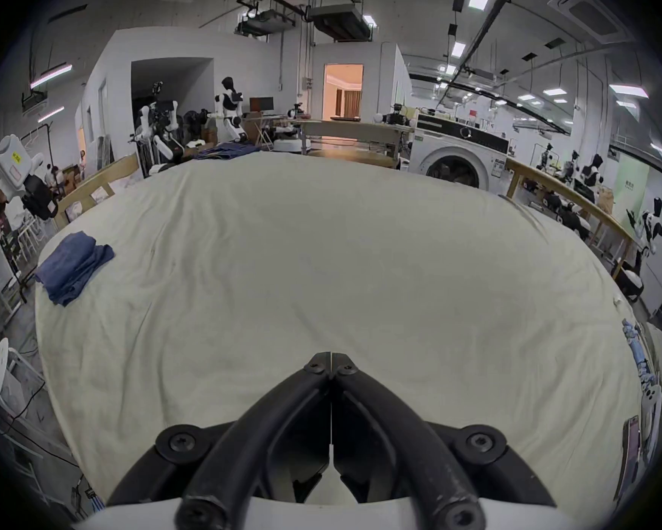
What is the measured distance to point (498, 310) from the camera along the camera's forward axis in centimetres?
23.6

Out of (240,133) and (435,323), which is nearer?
(435,323)

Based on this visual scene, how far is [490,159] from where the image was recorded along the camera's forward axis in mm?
927

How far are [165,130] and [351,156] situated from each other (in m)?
2.594

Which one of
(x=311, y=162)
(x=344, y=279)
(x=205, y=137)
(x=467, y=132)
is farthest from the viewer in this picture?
(x=205, y=137)

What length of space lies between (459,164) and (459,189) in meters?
0.576

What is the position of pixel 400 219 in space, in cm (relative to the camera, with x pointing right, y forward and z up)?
(14.3, 42.3, 9.3)

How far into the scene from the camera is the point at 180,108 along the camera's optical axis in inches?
138.29

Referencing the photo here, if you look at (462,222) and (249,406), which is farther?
(462,222)

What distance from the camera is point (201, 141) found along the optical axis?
2.449m

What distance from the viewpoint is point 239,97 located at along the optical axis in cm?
270.1

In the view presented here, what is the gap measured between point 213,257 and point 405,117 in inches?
109.11

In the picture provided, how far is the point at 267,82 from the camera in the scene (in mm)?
4217

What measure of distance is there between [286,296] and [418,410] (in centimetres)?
18.3

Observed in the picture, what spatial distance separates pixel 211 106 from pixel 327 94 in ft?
11.604

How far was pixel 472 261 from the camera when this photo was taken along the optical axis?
12.59 inches

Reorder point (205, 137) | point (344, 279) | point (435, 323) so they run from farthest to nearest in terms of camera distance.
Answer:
point (205, 137)
point (344, 279)
point (435, 323)

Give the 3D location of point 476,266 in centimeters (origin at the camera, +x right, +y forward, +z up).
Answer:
(24.6, 31.2, -0.3)

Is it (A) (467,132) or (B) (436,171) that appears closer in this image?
(A) (467,132)

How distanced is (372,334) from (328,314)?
52 mm

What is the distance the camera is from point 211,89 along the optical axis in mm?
3157

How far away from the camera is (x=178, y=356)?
0.168 m

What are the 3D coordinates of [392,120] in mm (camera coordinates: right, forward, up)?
(739, 2134, 1725)
